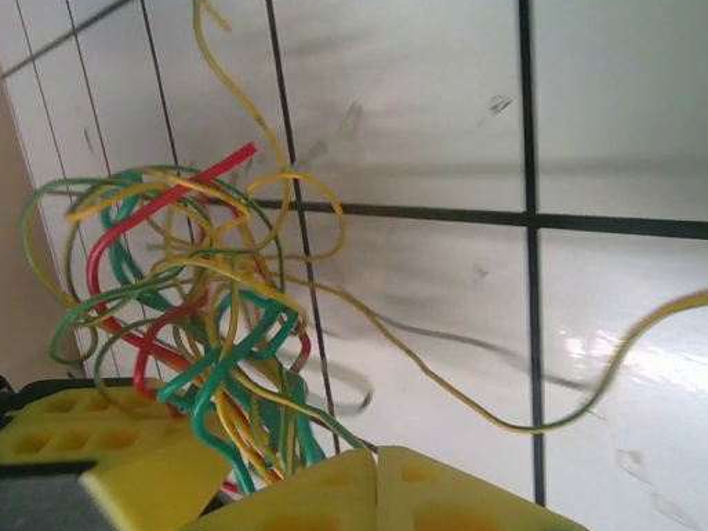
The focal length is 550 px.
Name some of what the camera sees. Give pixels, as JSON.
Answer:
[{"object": "yellow-green strand", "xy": [337, 428]}]

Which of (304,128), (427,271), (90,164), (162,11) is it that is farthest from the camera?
(90,164)

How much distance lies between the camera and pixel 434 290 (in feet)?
0.571

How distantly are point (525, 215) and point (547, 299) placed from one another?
0.023 meters

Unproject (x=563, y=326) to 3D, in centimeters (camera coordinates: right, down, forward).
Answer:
(5.6, 1.6, 14.3)

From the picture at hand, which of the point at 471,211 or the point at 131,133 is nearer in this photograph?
the point at 471,211

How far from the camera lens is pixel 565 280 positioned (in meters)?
0.139

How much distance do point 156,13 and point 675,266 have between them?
24.3 centimetres

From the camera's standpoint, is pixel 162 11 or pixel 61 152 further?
pixel 61 152

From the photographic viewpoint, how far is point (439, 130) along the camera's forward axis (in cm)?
15.6

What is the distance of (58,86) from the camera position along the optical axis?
0.381m

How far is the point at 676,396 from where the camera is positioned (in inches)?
4.94

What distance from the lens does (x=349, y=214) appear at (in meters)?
0.193

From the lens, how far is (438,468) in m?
0.081

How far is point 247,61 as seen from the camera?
0.213m

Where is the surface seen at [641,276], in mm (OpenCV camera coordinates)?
(67, 3, 125)

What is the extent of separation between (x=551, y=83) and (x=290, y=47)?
0.329ft

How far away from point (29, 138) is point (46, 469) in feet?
1.384
